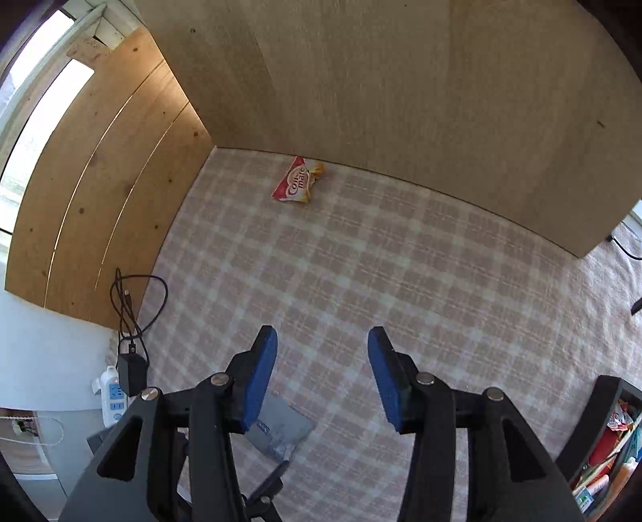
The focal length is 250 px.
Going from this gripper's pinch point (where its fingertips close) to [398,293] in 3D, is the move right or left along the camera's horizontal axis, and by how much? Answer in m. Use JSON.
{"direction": "right", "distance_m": 0.069}

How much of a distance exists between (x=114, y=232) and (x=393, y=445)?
0.428m

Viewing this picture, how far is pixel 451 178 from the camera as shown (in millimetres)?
211

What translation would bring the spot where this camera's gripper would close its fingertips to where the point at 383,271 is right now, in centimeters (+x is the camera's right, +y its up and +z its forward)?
(5.7, 3.3, 9.9)

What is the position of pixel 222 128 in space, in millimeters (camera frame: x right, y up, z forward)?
(-143, 200, 293)

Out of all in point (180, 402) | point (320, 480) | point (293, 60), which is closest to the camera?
point (180, 402)

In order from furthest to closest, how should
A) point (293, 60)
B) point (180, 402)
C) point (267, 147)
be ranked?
point (267, 147), point (293, 60), point (180, 402)

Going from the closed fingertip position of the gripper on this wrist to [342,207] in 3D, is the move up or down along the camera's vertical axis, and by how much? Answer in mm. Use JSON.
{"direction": "up", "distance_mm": 100}

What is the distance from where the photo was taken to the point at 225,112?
25.8 cm

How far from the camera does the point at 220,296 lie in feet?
0.890

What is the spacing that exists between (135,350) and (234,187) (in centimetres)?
29.3

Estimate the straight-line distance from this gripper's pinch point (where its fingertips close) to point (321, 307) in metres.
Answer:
0.107

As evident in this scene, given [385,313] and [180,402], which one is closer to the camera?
[180,402]

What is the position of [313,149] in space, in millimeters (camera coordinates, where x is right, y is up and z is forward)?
(-9, 139, 267)

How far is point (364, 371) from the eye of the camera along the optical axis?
211mm

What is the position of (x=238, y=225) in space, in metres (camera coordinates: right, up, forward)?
(-0.101, 0.051, 0.287)

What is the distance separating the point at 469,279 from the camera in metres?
0.203

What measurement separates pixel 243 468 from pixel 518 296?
35.9 cm

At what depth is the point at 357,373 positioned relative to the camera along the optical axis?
8.36 inches

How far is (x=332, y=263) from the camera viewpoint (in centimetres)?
24.4

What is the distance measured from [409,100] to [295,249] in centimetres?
18.3

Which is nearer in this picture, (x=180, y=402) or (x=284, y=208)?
(x=180, y=402)

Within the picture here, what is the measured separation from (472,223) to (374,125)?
0.444 feet

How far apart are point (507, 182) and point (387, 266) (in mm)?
148

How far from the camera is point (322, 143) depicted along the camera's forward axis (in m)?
0.252

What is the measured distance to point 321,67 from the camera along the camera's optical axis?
6.37 inches

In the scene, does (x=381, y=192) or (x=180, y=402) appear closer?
(x=180, y=402)
